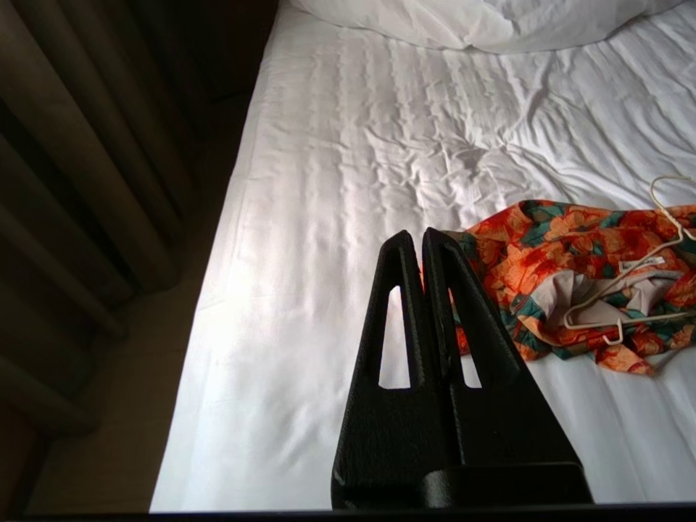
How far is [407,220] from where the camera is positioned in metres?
0.764

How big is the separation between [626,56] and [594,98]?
0.185m

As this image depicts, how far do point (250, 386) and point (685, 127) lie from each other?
85.9cm

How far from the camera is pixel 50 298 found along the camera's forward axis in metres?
1.322

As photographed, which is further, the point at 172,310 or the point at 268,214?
the point at 172,310

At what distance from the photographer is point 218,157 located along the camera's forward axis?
75.29 inches

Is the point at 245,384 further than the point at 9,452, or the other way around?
the point at 9,452

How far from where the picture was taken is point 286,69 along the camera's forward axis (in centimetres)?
115.6

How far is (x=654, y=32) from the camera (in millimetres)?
1025

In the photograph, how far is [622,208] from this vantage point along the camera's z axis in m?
0.709

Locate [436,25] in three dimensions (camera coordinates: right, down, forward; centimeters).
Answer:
(20.8, -55.2, 109.0)

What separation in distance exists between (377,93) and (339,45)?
0.837 ft

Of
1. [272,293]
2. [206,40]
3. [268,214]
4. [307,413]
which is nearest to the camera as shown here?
[307,413]

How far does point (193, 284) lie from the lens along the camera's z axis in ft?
5.075

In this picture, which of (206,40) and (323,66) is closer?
(323,66)

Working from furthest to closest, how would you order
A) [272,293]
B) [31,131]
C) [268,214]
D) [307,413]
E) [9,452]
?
[9,452] → [31,131] → [268,214] → [272,293] → [307,413]

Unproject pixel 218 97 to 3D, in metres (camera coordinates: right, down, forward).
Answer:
(-0.576, -0.732, 2.143)

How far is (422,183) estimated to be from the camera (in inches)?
32.32

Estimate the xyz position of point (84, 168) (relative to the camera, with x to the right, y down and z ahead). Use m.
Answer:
(-0.605, -0.213, 1.116)

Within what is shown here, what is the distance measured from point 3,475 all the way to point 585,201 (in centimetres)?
147.4

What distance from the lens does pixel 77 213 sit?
4.034 ft

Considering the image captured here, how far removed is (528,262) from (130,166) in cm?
121.7

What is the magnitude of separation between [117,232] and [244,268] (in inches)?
29.68
